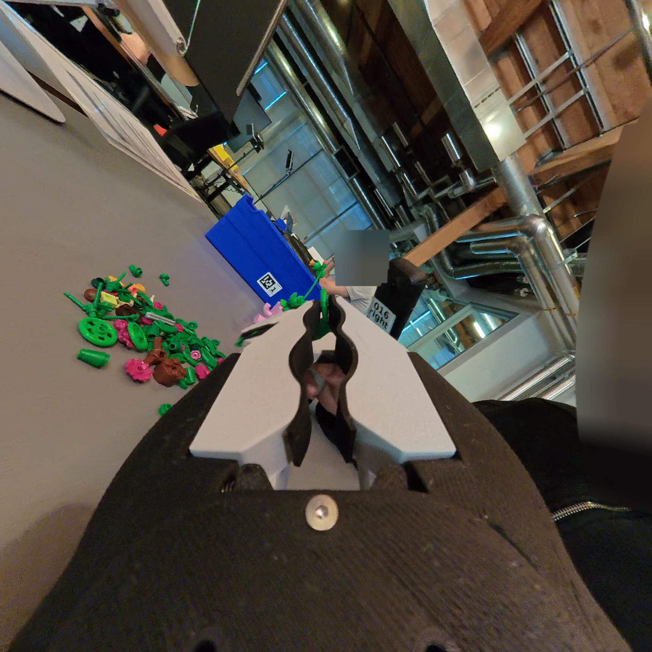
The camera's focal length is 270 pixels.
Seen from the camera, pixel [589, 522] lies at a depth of 0.233 m.
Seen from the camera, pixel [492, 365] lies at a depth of 3.078 m.
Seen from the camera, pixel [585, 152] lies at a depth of 2.181 m.
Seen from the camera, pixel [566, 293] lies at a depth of 2.404 m.
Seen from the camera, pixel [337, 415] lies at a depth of 0.352 m.
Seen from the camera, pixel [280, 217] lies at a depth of 2.521 m.
